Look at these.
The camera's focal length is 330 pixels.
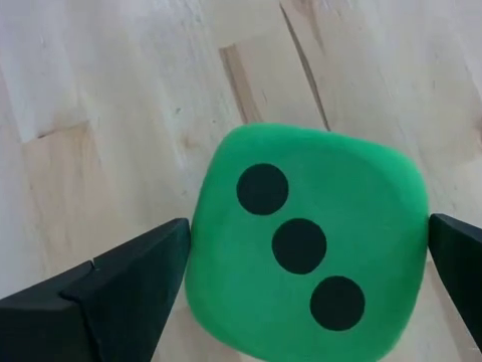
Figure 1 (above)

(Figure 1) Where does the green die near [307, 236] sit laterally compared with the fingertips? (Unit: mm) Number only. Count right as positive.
-3
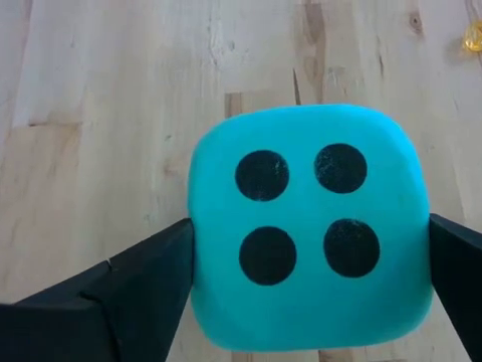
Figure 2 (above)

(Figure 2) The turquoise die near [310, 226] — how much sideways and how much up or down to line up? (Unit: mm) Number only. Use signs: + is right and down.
(-3, -7)
